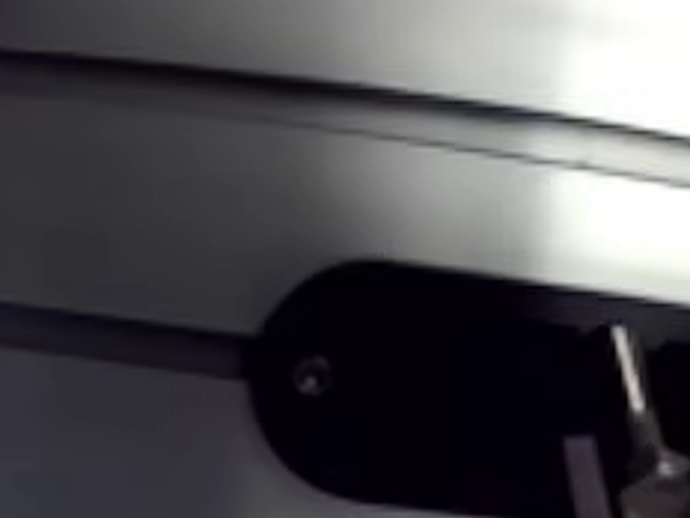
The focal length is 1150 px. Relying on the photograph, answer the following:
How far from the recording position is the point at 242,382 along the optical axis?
221 mm

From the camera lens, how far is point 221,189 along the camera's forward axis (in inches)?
8.62

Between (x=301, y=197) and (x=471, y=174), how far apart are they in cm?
3.3

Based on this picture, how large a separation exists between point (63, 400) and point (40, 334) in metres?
0.015

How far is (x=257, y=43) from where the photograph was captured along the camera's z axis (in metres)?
0.217

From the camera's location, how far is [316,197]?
0.716ft

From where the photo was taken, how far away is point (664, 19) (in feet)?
0.699

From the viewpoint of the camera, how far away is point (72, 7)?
0.218 metres

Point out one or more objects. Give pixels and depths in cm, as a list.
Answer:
- black oval plate [394, 370]: 20.6 cm

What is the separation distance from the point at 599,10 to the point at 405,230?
57mm

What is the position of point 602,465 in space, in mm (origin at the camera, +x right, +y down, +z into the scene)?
(38, 30, 163)

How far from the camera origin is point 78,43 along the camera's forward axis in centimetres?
21.8

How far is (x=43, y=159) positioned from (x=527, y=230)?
0.314 ft

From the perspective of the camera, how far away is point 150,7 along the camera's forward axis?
0.217 meters

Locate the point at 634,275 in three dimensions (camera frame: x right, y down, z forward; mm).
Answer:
(56, 3, 216)
